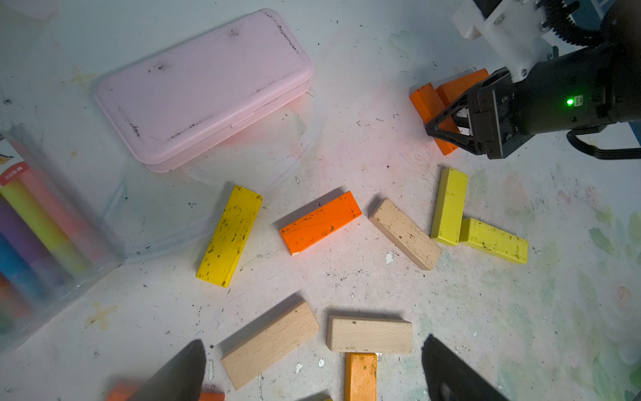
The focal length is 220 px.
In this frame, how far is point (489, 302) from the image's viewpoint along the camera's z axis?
28.0 centimetres

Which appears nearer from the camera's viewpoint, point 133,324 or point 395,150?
point 133,324

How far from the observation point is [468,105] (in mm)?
221

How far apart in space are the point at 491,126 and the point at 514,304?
0.221 meters

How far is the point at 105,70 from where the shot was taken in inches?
8.94

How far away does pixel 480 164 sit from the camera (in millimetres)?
311

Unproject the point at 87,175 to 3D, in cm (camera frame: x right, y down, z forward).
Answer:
(-21.1, -3.4, 21.0)

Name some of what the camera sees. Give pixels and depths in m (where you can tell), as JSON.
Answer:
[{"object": "clear chalk pack", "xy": [34, 235]}, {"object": "pink case", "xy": [205, 86], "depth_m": 0.215}, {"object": "yellow bar", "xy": [228, 235], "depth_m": 0.214}]

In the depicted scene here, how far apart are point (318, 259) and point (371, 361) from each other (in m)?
0.107

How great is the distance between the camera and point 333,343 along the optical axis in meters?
0.219

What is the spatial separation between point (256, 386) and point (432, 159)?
314 mm

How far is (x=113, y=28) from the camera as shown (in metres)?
0.235

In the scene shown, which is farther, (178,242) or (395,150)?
(395,150)

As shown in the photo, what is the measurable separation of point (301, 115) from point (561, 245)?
15.74 inches

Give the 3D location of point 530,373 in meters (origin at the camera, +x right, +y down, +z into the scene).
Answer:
(0.268, 0.183, 0.276)

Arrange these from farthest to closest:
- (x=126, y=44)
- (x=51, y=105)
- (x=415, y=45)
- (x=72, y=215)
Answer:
(x=415, y=45), (x=126, y=44), (x=51, y=105), (x=72, y=215)

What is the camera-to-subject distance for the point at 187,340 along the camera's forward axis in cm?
20.5

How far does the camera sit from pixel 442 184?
0.284 metres
